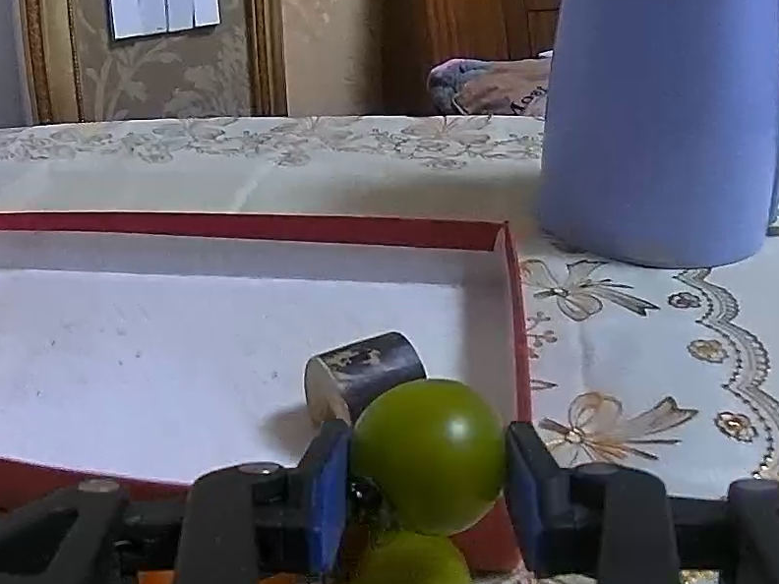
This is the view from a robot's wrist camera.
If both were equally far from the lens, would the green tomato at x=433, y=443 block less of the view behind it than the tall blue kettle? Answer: Yes
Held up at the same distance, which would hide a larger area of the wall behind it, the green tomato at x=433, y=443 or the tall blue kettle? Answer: The tall blue kettle
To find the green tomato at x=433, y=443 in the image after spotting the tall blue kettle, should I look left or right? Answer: Left
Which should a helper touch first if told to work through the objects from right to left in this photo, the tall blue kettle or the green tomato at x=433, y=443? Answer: The tall blue kettle
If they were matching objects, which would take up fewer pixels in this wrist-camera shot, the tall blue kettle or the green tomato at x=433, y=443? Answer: The tall blue kettle
